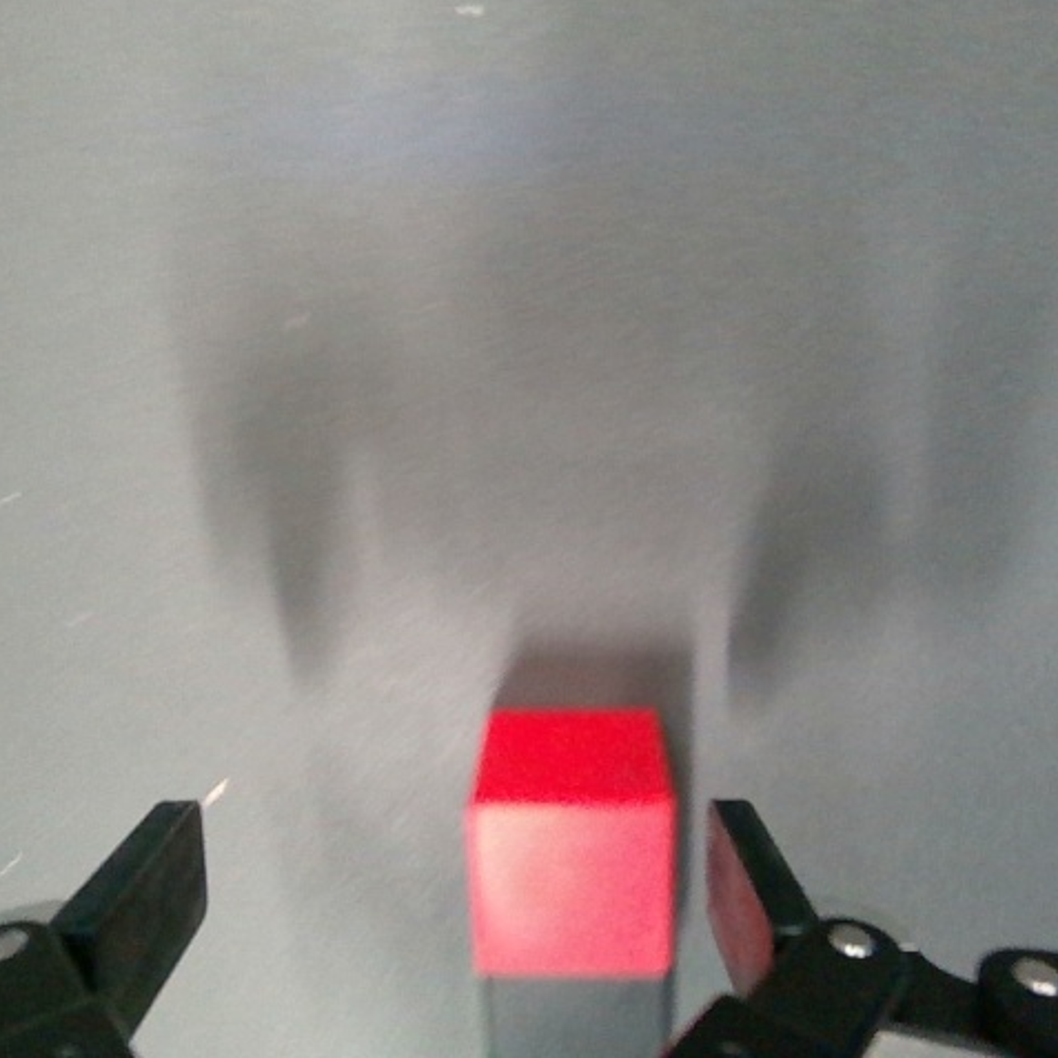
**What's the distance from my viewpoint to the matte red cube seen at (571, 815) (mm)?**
Its depth is about 148 millimeters.

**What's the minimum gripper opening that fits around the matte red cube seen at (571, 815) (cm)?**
About 3.6 centimeters.

